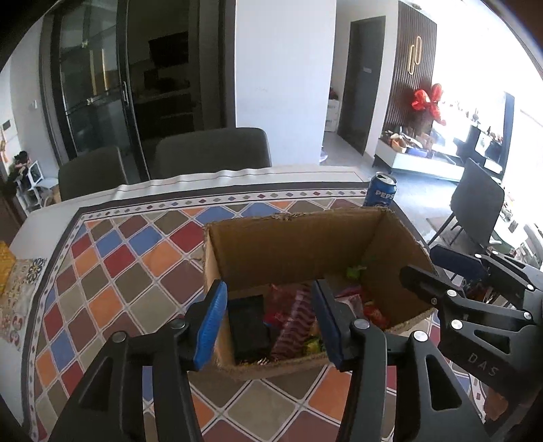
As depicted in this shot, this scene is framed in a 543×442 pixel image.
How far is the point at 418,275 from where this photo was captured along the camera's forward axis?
0.12 meters

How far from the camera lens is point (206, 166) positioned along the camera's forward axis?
1.973ft

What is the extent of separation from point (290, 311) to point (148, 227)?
0.36 m

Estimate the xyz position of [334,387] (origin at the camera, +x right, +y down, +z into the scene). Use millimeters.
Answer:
(88, 209, 213)

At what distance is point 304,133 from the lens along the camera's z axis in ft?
4.25

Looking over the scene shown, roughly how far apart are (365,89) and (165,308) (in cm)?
334.0

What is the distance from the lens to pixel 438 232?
1.21 meters

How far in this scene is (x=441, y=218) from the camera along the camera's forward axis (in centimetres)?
164.4

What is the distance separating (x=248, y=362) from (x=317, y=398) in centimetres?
10.7

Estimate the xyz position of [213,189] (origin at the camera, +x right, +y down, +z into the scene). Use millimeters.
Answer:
(-145, -109, 529)

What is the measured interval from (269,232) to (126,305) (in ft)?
0.92

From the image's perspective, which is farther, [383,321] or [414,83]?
[414,83]

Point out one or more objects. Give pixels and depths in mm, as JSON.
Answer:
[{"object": "striped purple Costa pack", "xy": [295, 319], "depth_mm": 246}, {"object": "open cardboard box", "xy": [298, 238], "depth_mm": 249}, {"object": "dark pack", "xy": [249, 322], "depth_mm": 265}, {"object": "blue Pepsi can", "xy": [380, 193], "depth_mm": 392}]

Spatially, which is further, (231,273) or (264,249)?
(231,273)

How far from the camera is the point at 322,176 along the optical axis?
594 mm

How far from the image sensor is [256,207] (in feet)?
1.57

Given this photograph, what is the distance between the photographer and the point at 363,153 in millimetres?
2581

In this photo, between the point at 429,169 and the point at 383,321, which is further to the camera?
the point at 429,169
